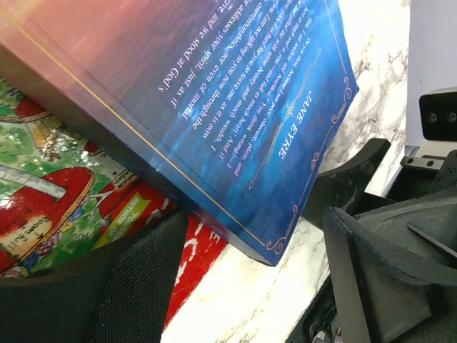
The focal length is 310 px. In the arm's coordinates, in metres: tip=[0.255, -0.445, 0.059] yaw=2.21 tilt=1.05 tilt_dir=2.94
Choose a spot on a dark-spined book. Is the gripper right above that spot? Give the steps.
Dark-spined book: pixel (204, 86)
Spot straight below the gripper: (251, 213)
Error right in the picture ≈ -0.026 m
Error up in the picture ≈ 0.059 m
Picture right, in the arm's axes = (cos(yaw), sin(yaw)) = (cos(2.21), sin(2.21)) = (-0.597, 0.803)
Picture up, in the arm's axes = (-sin(yaw), cos(yaw)) = (-0.803, -0.597)
Move = error right × picture right + error up × picture up = -0.026 × (-0.597, 0.803) + 0.059 × (-0.803, -0.597) = (-0.032, -0.056) m
Goal = tip + move = (0.255, -0.445) + (-0.032, -0.056) = (0.223, -0.501) m
Length of the move = √((-0.032)² + (-0.056)²) = 0.064 m
Lined up (within 0.02 m)? 0.064 ≥ 0.02, so no
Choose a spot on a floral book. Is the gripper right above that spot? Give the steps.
Floral book: pixel (55, 199)
Spot straight below the gripper: (251, 213)
Error right in the picture ≈ -0.072 m
Error up in the picture ≈ 0.021 m
Picture right, in the arm's axes = (cos(yaw), sin(yaw)) = (cos(2.21), sin(2.21)) = (-0.597, 0.803)
Picture up, in the arm's axes = (-sin(yaw), cos(yaw)) = (-0.803, -0.597)
Move = error right × picture right + error up × picture up = -0.072 × (-0.597, 0.803) + 0.021 × (-0.803, -0.597) = (0.026, -0.070) m
Goal = tip + move = (0.255, -0.445) + (0.026, -0.070) = (0.281, -0.515) m
Length of the move = √(0.026² + (-0.070)²) = 0.075 m
Lined up (within 0.02 m)? 0.075 ≥ 0.02, so no
